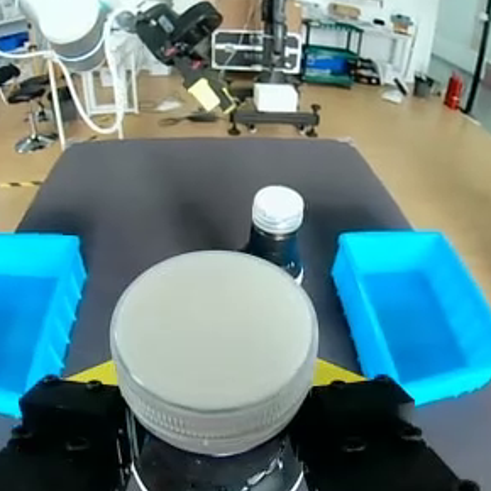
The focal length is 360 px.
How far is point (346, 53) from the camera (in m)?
3.667
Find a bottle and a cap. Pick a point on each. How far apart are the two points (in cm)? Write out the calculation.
Bottle: pixel (276, 205), depth: about 27.4 cm
Cap: pixel (212, 329), depth: about 6.9 cm
Offset in the image plane: about 5.2 cm
Depth offset = 27.4 - 6.9 = 20.5 cm
Total distance = sqrt(offset in the image plane^2 + depth offset^2) = sqrt(5.2^2 + 20.5^2) = 21.1 cm
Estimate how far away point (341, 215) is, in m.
0.600
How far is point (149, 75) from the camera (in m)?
3.693
